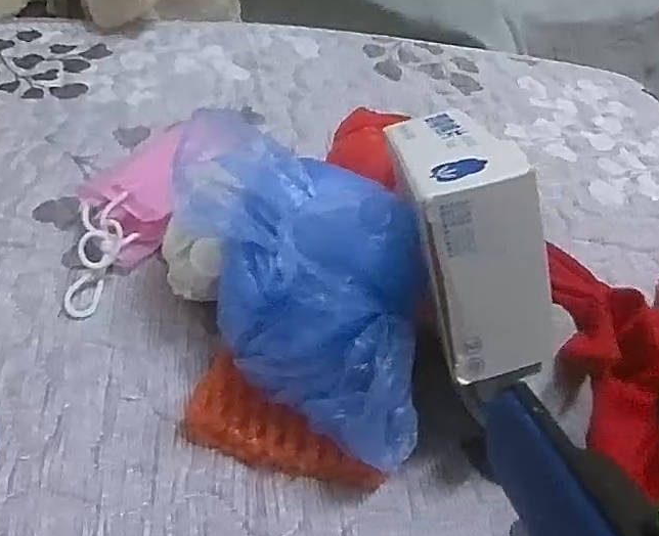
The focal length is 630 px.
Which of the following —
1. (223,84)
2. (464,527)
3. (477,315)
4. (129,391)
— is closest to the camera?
(477,315)

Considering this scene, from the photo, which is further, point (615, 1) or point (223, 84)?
point (615, 1)

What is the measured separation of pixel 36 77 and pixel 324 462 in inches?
12.70

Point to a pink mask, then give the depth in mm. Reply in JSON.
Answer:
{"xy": [127, 202], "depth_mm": 251}

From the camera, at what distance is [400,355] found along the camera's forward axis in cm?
17.3

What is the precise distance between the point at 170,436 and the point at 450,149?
0.127 m

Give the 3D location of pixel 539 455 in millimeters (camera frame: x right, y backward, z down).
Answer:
(36, -100, 32)

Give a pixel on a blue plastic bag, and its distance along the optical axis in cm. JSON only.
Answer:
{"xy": [313, 283], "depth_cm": 16.8}

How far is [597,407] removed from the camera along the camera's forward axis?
0.195 m

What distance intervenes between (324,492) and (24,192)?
0.665 feet

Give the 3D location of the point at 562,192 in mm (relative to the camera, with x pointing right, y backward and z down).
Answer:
(131, -331, -39)

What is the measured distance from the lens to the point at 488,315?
0.163m

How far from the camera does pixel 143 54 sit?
401mm

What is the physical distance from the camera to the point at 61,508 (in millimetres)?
170

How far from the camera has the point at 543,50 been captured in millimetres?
765

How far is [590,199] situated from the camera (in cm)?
32.9

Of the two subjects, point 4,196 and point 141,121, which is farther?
point 141,121

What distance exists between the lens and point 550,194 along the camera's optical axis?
0.329m

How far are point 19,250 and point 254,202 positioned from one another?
128 mm
